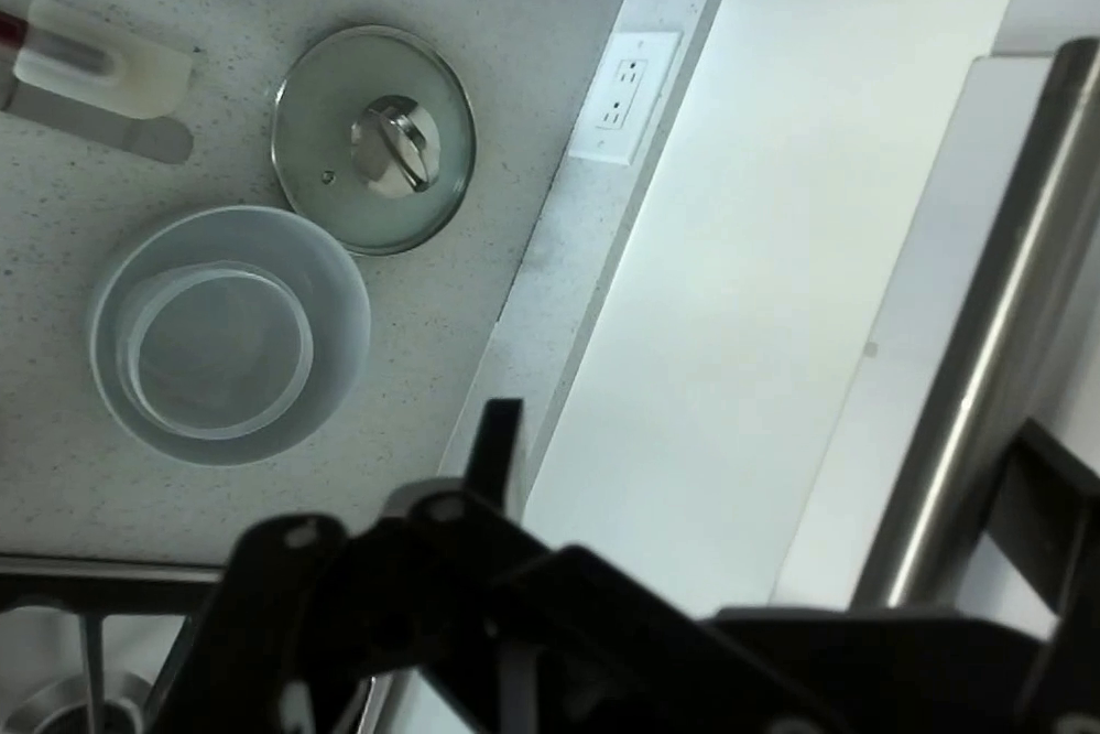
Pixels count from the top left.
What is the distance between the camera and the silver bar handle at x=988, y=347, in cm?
~14 centimeters.
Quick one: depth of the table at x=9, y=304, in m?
~0.50 meters.
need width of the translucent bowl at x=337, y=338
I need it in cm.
~18 centimeters.
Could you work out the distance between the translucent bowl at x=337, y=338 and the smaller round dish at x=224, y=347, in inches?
~3 inches.
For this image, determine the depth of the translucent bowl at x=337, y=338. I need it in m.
~0.59 meters.
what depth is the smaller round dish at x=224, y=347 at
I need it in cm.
~55 centimeters.
